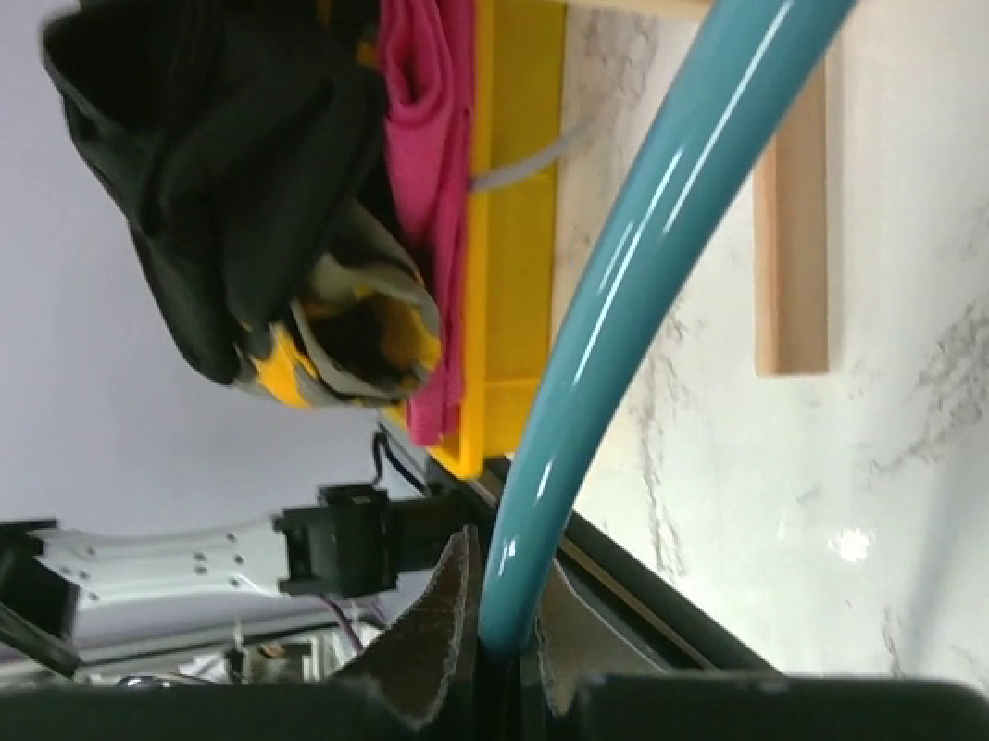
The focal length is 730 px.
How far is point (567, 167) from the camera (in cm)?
43.2
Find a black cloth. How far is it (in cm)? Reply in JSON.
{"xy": [225, 119], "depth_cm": 31.1}
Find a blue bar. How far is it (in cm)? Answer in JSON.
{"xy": [756, 50], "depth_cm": 5.0}
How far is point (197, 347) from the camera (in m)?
0.438
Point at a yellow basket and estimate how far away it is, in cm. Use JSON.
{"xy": [521, 65], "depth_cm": 40.8}
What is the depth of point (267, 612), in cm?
89.3
